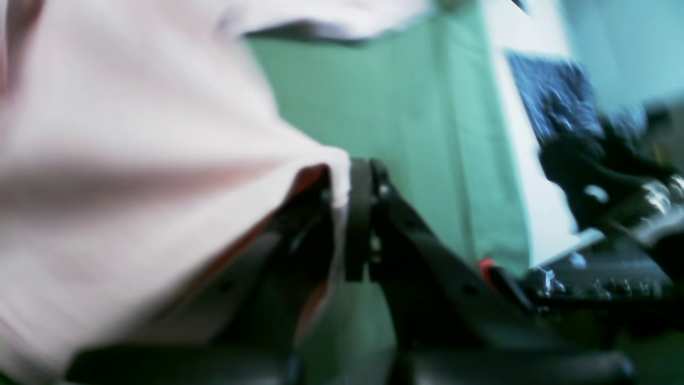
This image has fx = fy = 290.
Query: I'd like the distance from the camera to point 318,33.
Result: 30.4 centimeters.
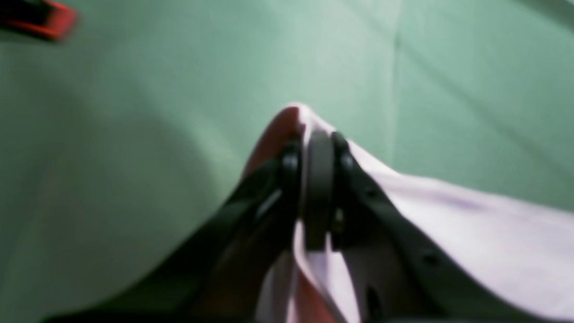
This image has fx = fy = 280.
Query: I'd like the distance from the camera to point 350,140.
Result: 24.2 centimeters.
